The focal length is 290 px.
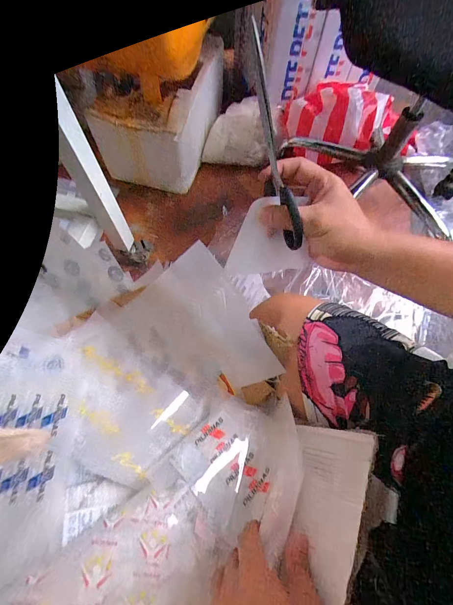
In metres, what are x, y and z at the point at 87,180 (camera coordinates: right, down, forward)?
(-0.257, -0.225, 0.528)

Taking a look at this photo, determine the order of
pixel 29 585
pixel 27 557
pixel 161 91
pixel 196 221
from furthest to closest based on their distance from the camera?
1. pixel 196 221
2. pixel 161 91
3. pixel 27 557
4. pixel 29 585

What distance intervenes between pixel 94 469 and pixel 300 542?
25.7 centimetres

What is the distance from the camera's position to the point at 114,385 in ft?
1.386

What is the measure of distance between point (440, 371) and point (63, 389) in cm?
48.8

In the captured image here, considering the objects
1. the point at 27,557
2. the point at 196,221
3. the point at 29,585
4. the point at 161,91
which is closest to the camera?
the point at 29,585

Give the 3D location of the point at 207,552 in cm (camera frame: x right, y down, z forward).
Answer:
(-2.1, 27.8, 31.8)

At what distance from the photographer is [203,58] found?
919mm

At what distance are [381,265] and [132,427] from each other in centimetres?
37.6

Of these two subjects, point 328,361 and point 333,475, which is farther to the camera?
point 328,361

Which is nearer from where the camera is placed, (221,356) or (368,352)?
(368,352)

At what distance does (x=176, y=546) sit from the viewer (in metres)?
0.315

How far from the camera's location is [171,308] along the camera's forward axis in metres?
0.405

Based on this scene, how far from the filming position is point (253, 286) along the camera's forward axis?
332 mm

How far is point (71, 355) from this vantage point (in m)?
0.427

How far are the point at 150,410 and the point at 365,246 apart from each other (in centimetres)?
35.5

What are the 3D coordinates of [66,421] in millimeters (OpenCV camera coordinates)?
(-213, 158, 381)

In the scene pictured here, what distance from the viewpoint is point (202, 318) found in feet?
1.277

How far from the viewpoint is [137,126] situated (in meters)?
0.744

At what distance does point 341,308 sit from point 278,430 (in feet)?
0.658

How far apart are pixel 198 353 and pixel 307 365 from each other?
0.512 ft

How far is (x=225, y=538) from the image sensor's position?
12.94 inches

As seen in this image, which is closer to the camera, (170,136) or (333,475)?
(333,475)
